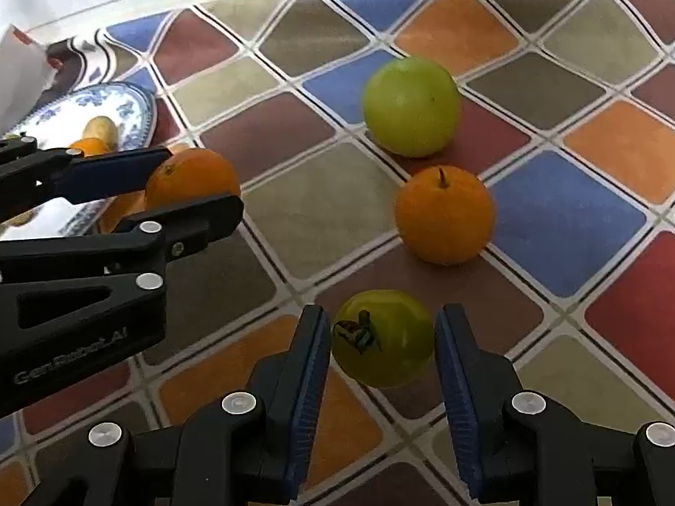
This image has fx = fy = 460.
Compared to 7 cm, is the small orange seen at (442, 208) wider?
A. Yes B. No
B
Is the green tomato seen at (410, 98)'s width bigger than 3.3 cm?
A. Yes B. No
A
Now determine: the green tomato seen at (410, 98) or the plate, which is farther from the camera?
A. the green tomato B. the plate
B
